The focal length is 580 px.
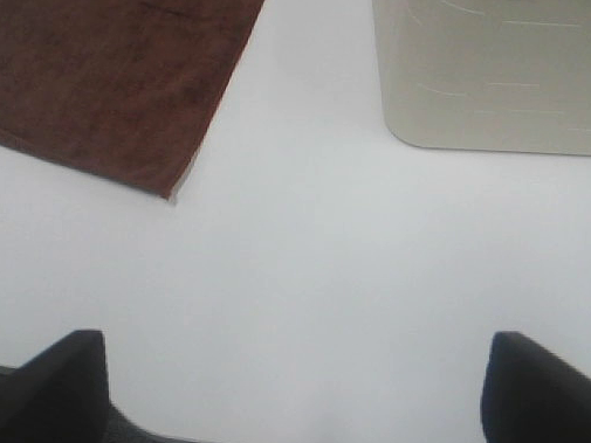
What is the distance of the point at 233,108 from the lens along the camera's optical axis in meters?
0.471

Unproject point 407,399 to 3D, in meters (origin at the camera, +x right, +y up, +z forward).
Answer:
(0.067, -0.106, 0.349)

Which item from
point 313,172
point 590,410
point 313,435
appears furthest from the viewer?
point 313,172

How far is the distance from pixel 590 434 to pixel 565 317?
329mm

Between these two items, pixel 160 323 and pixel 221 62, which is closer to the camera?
pixel 160 323

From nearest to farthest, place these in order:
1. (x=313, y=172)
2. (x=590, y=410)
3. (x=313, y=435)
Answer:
(x=590, y=410) → (x=313, y=435) → (x=313, y=172)

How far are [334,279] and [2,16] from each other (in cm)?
35.8

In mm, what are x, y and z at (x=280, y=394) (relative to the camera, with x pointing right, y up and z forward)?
(-9, -103, 348)

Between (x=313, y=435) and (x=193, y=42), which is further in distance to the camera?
(x=193, y=42)

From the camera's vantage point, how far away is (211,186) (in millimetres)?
429

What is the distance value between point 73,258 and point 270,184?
0.146m

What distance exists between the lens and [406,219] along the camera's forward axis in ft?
1.379

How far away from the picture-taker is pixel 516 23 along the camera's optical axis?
333 mm

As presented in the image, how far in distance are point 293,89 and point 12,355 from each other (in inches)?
11.24

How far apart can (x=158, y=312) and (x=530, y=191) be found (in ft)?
0.924

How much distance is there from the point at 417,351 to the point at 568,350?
3.74 inches

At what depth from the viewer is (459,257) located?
1.325 feet

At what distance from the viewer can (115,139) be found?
1.453ft

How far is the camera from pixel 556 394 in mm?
93

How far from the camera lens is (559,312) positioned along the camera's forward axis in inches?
15.11

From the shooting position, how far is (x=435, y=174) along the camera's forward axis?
44.2cm

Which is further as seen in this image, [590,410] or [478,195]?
[478,195]

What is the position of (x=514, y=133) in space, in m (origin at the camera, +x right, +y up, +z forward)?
(0.159, 0.064, 0.428)
